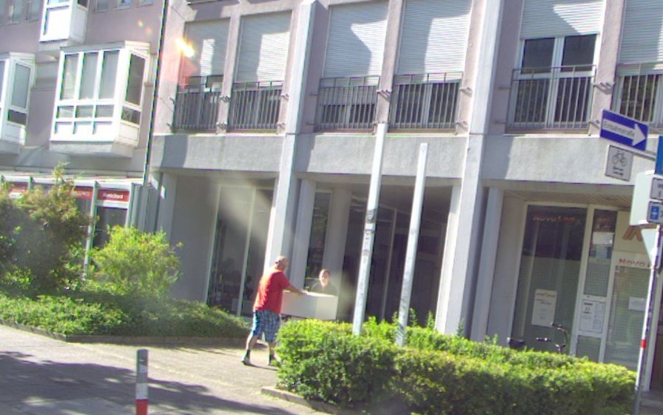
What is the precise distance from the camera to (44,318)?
11695mm

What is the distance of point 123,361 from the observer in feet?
33.0

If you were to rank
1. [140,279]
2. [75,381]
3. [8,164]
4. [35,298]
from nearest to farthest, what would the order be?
[75,381]
[35,298]
[140,279]
[8,164]

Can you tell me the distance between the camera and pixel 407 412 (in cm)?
760

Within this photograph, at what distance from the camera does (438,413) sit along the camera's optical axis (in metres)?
7.00

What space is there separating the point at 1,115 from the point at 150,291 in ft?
37.5

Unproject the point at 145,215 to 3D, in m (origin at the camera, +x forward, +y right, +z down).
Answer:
(17.33, -4.17, 0.22)

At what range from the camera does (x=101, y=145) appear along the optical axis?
20.0 m

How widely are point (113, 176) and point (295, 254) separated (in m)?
8.13

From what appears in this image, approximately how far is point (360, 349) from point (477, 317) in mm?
4789

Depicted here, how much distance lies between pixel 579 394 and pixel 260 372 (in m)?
5.08

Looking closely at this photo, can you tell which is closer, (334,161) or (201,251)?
(334,161)

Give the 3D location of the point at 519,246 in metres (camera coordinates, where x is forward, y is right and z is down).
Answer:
(13.40, 3.53, 0.69)

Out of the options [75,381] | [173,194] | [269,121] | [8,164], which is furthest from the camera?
[8,164]

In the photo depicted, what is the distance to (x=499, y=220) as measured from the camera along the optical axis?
12.1 meters

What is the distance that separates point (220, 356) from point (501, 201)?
521 centimetres

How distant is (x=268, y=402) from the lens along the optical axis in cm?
820

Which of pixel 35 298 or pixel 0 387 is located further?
pixel 35 298

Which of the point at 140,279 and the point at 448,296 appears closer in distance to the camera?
the point at 448,296

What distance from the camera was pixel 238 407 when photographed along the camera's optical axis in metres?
7.81

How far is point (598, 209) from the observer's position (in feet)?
41.5

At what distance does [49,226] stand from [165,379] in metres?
5.57

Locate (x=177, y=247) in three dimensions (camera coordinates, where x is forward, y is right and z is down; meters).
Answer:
(17.73, -3.58, 0.95)
